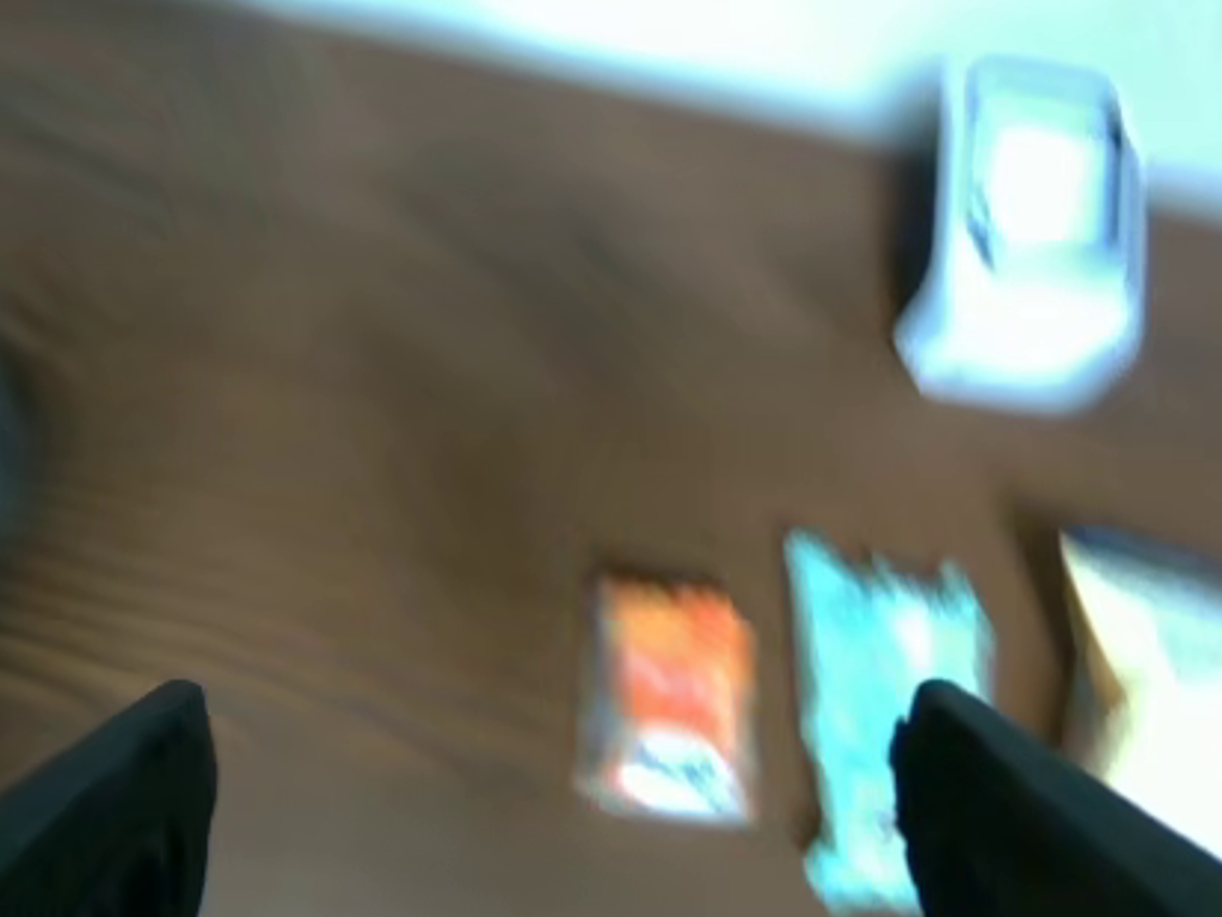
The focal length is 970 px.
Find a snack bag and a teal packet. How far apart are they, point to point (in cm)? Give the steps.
Snack bag: at (668, 767), depth ≈ 33.6 cm
Teal packet: at (891, 630), depth ≈ 36.9 cm
Gap in the image plane ≈ 9.8 cm
Depth gap = 36.9 − 33.6 = 3.3 cm
Total distance = √(gap in the image plane² + depth gap²) = √(9.8² + 3.3²) = 10.3 cm
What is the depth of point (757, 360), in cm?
45.1
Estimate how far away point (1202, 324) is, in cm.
49.9
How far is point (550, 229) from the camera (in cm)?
46.6
